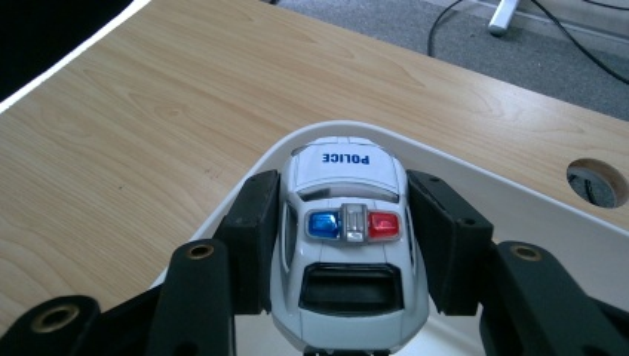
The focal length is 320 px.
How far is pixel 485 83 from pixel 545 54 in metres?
1.247

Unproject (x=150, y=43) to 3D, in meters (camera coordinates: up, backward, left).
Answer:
(0.162, -0.384, 0.195)

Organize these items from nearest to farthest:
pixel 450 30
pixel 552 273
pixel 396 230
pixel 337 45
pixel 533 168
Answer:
pixel 552 273
pixel 396 230
pixel 533 168
pixel 337 45
pixel 450 30

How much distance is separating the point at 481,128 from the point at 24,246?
0.417m

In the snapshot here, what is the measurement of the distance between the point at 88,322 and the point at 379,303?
60 mm

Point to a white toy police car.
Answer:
(347,238)

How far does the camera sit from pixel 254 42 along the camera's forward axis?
1.252 feet

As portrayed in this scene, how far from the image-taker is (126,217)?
0.273m

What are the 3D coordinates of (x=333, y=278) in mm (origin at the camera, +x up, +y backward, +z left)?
(-25, -82, -5)

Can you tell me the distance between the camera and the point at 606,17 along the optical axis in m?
1.365

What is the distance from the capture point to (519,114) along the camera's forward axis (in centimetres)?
31.9

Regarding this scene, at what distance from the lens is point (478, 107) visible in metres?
0.326

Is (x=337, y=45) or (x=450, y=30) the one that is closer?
(x=337, y=45)

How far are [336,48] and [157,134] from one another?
218mm

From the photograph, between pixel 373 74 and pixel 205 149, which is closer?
pixel 205 149

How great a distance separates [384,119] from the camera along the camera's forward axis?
1.053 feet

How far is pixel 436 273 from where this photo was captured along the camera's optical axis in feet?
0.269

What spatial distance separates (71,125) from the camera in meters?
0.323
